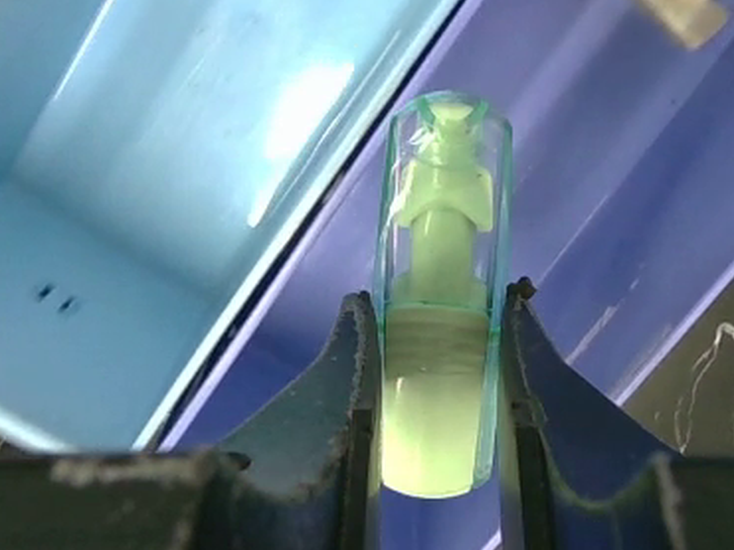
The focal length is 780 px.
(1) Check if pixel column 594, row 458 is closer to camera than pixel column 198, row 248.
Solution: Yep
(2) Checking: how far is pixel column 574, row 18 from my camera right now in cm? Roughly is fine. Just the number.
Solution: 19
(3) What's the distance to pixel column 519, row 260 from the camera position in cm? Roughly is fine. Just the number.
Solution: 22
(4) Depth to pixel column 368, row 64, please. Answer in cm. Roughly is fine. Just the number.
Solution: 20
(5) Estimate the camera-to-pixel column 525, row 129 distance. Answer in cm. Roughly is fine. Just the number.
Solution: 20
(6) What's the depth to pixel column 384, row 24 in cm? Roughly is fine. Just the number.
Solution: 20
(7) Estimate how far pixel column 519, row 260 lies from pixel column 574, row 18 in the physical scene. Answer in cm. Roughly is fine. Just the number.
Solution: 7
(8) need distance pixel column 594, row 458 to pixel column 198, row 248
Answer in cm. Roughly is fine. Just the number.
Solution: 17
